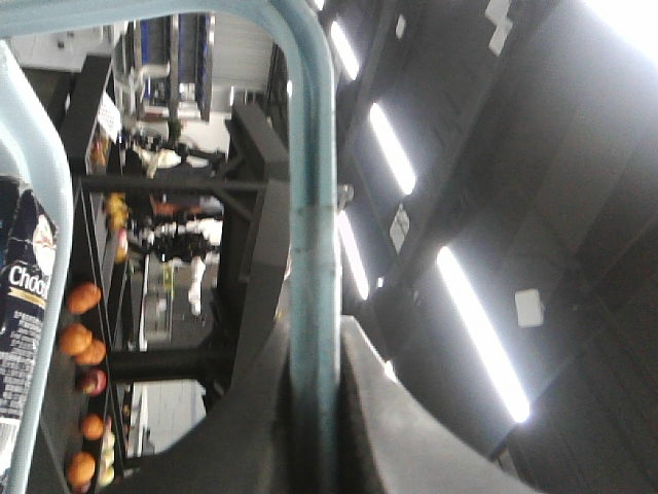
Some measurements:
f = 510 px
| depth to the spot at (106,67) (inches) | 84.7 |
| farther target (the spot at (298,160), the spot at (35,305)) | spot at (35,305) |
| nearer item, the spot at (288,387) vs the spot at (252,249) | spot at (288,387) |
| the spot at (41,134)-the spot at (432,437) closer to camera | spot at (432,437) |
